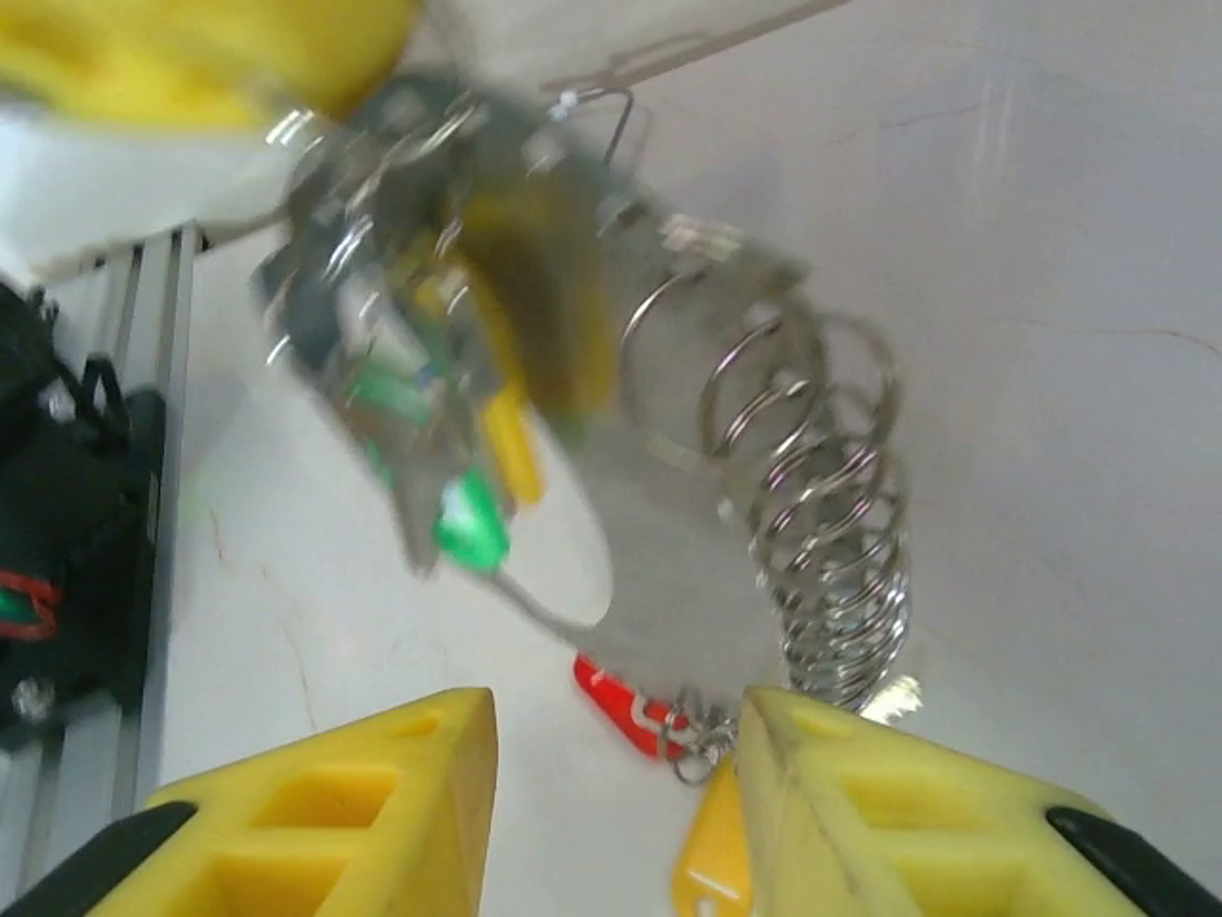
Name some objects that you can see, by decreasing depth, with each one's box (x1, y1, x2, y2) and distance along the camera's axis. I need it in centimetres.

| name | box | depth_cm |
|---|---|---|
| grey metal plate | [0, 227, 200, 906] | 49.6 |
| red key tag | [573, 655, 697, 760] | 22.8 |
| yellow key tag | [672, 757, 752, 917] | 18.8 |

